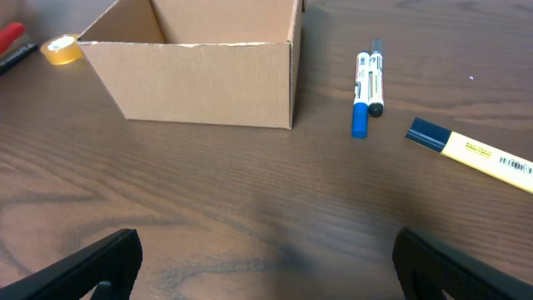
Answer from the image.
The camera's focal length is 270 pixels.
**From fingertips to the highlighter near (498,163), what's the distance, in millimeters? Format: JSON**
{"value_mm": 239}

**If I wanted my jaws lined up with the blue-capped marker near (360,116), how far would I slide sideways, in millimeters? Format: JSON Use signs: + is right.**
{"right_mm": 95}

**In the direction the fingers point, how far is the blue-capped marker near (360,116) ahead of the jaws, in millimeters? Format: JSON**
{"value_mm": 188}

